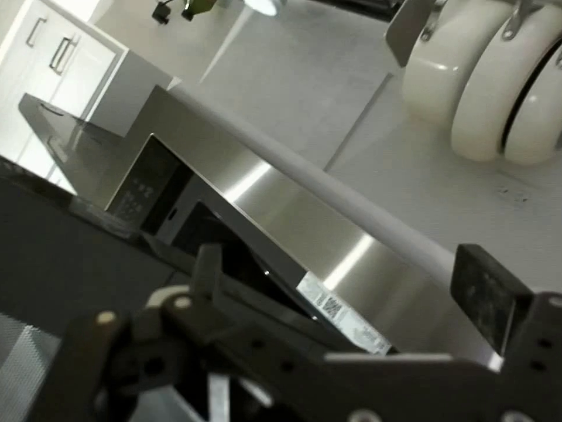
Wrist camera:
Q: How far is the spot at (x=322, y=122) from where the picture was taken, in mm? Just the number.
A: 1340
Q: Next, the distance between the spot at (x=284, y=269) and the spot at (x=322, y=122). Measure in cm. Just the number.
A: 87.7
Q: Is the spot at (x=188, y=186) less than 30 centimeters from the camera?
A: No
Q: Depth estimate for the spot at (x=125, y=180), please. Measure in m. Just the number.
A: 0.747
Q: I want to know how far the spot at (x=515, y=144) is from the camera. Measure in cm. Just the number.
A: 84.4
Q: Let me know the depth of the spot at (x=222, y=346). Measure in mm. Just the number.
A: 90
